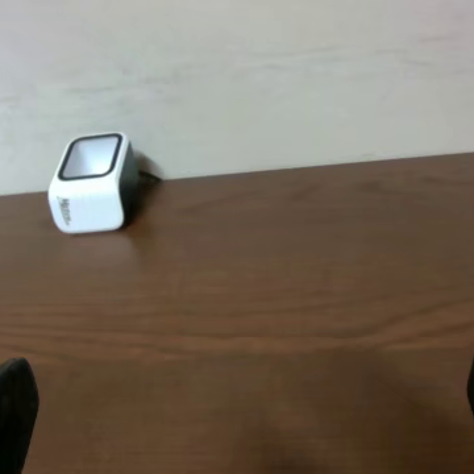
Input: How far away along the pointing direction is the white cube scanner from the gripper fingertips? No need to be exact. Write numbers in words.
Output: Thirty-nine centimetres.
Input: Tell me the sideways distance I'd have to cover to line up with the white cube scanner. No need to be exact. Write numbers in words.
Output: Seventeen centimetres to the left.
